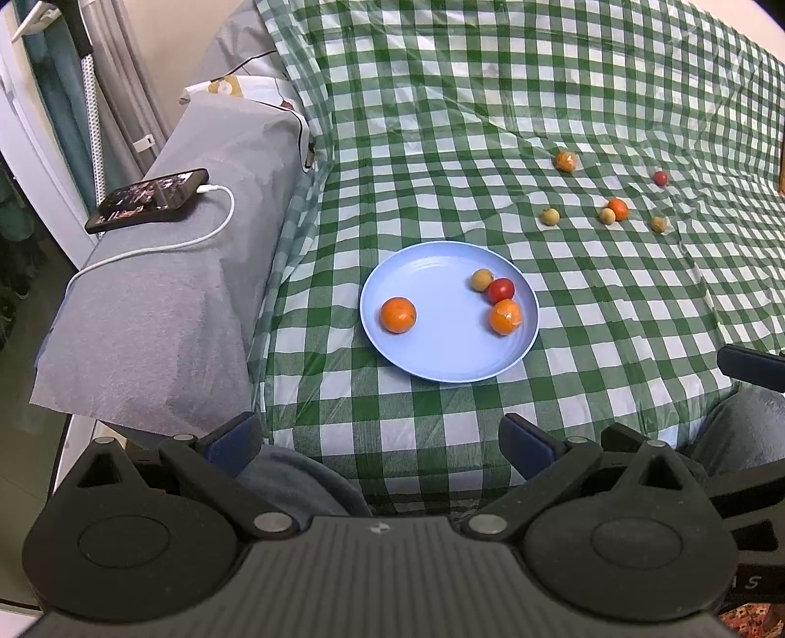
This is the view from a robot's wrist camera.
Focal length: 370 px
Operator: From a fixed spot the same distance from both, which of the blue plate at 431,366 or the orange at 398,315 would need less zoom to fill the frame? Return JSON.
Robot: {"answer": "the blue plate"}
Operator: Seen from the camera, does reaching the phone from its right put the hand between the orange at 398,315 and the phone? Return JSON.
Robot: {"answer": "yes"}
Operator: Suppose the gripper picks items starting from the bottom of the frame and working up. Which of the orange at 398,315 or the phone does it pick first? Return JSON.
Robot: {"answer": "the orange"}
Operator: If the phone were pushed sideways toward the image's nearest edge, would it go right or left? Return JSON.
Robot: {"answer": "left"}
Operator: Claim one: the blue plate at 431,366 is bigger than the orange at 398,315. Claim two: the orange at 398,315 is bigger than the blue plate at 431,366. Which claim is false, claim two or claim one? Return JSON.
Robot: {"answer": "claim two"}
